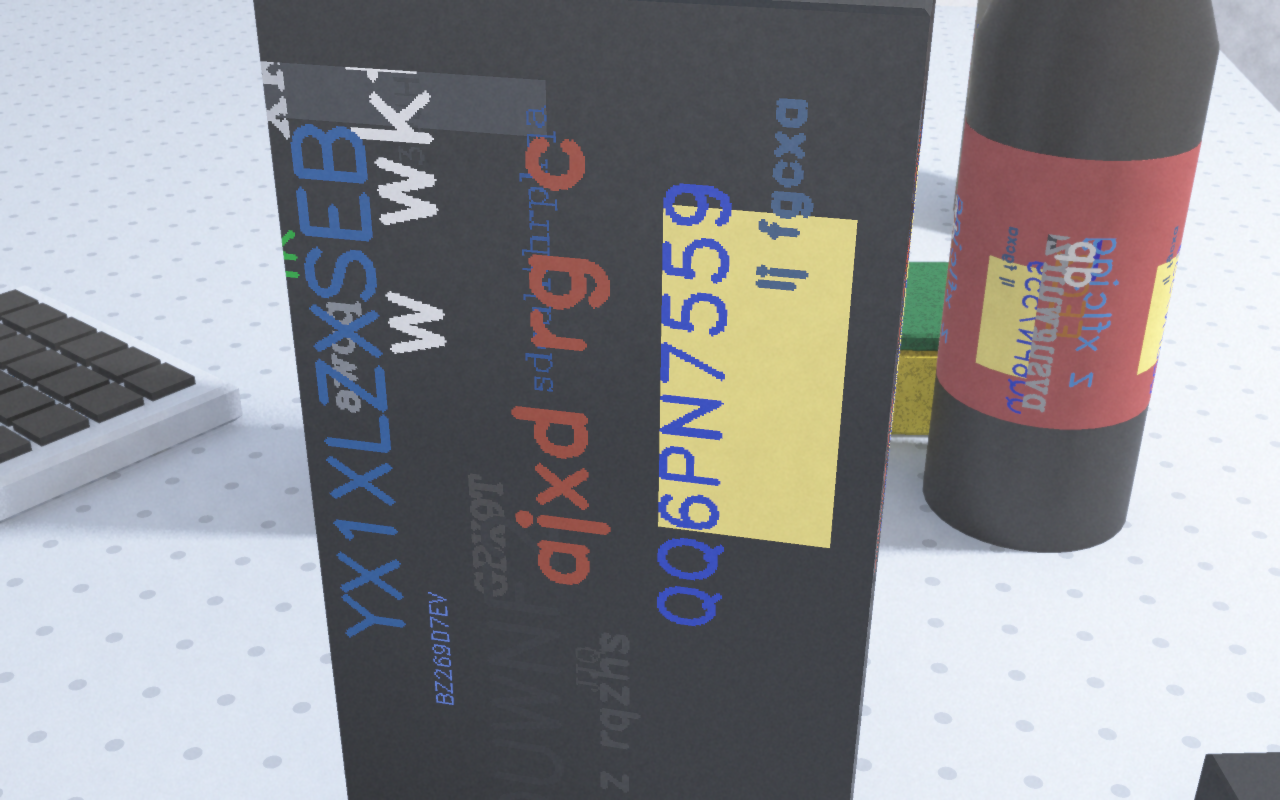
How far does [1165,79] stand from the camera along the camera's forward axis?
1.096 ft

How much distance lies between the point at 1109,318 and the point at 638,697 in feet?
0.634

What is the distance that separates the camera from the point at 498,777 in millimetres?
245

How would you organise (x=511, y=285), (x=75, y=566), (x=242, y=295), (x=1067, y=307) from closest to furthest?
(x=511, y=285), (x=1067, y=307), (x=75, y=566), (x=242, y=295)

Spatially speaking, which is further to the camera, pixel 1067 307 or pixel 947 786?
pixel 1067 307

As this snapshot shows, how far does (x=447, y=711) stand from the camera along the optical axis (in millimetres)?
240

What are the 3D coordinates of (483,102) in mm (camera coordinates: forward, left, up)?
(188, 21, 40)

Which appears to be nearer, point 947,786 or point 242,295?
point 947,786

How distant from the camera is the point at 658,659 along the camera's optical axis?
22.5cm

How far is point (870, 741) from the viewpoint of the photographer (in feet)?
1.067

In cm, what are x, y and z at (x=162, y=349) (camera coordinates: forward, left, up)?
(50.9, 17.4, 1.8)

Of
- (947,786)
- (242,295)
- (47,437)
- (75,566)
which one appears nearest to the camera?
(947,786)

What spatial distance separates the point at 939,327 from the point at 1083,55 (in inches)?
4.91

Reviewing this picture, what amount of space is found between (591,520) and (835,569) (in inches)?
1.49

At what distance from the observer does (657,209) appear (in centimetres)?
19.0

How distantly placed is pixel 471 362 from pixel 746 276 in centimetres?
4.4

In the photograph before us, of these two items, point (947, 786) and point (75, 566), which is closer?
point (947, 786)

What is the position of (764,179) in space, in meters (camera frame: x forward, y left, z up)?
(0.185, -0.016, 0.029)

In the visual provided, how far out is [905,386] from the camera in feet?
1.462

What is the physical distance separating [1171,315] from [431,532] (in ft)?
1.323

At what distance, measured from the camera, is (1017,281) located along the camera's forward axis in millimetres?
363

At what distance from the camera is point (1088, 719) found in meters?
0.333

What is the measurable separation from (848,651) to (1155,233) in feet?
0.619
